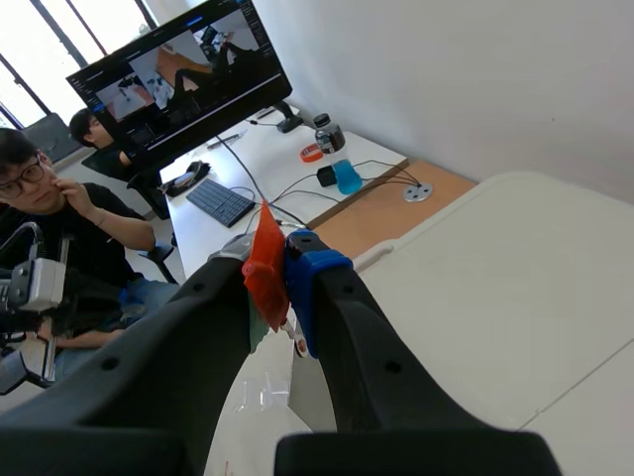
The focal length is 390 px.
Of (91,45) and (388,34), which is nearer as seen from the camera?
(388,34)

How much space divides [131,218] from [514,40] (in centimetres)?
122.3

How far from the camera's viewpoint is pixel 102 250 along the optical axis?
1.330m

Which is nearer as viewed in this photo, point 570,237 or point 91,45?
point 570,237

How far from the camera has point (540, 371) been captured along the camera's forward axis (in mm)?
348

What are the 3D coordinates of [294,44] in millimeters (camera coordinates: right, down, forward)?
(-100, -682, 1375)

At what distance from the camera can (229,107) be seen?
1314mm

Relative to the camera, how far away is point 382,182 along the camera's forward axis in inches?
41.17

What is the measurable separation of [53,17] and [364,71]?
2791mm

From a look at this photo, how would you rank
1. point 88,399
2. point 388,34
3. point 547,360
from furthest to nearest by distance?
point 388,34, point 547,360, point 88,399

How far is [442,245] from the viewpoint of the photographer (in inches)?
19.67

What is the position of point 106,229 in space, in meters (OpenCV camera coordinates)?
(-0.703, -0.019, 1.250)

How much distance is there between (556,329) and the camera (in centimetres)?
36.9

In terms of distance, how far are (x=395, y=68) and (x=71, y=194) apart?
0.993 metres

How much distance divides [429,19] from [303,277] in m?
0.794

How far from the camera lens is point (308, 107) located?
1618 millimetres

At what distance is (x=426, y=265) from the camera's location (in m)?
0.487

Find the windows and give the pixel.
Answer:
(58,30)
